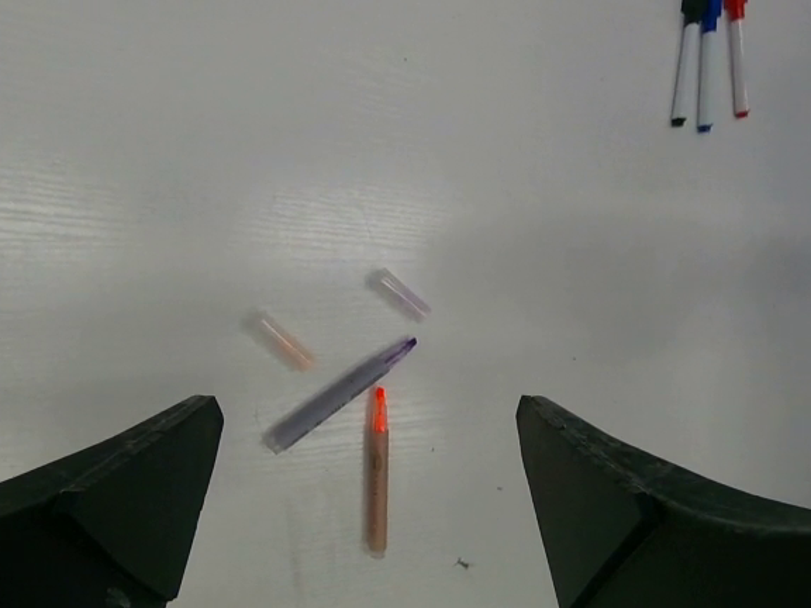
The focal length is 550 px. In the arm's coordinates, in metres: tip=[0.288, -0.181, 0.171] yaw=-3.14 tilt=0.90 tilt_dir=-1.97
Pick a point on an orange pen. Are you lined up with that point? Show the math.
Orange pen: pixel (379, 400)
Spot straight below the gripper: (245, 353)
Gap right in the picture ≈ 0.077 m
Gap up in the picture ≈ -0.032 m
Picture right, in the arm's axes = (cos(yaw), sin(yaw)) = (cos(-3.14), sin(-3.14)) = (-1.000, -0.002)
Picture up, in the arm's axes = (-sin(yaw), cos(yaw)) = (0.002, -1.000)
Move = gap right × picture right + gap up × picture up = 0.077 × (-1.000, -0.002) + (-0.032) × (0.002, -1.000) = (-0.077, 0.032) m
Target = tip + move = (0.288, -0.181) + (-0.077, 0.032) = (0.211, -0.149) m
Distance to move = √((-0.077)² + 0.032²) = 0.083 m
Lined up (within 0.02 m)? 0.083 ≥ 0.02, so no
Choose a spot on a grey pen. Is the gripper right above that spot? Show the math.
Grey pen: pixel (373, 369)
Spot straight below the gripper: (245, 353)
Gap right in the picture ≈ 0.074 m
Gap up in the picture ≈ -0.013 m
Picture right, in the arm's axes = (cos(yaw), sin(yaw)) = (cos(-3.14), sin(-3.14)) = (-1.000, -0.002)
Picture up, in the arm's axes = (-sin(yaw), cos(yaw)) = (0.002, -1.000)
Move = gap right × picture right + gap up × picture up = 0.074 × (-1.000, -0.002) + (-0.013) × (0.002, -1.000) = (-0.074, 0.013) m
Target = tip + move = (0.288, -0.181) + (-0.074, 0.013) = (0.214, -0.168) m
Distance to move = √((-0.074)² + 0.013²) = 0.075 m
Lined up (within 0.02 m)? 0.075 ≥ 0.02, so no
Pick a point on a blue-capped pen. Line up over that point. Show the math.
Blue-capped pen: pixel (708, 125)
Spot straight below the gripper: (245, 353)
Gap right in the picture ≈ 0.355 m
Gap up in the picture ≈ 0.160 m
Picture right, in the arm's axes = (cos(yaw), sin(yaw)) = (cos(-3.14), sin(-3.14)) = (-1.000, -0.002)
Picture up, in the arm's axes = (-sin(yaw), cos(yaw)) = (0.002, -1.000)
Move = gap right × picture right + gap up × picture up = 0.355 × (-1.000, -0.002) + 0.160 × (0.002, -1.000) = (-0.355, -0.161) m
Target = tip + move = (0.288, -0.181) + (-0.355, -0.161) = (-0.067, -0.342) m
Distance to move = √((-0.355)² + (-0.161)²) = 0.390 m
Lined up already (within 0.02 m)? 0.390 ≥ 0.02, so no
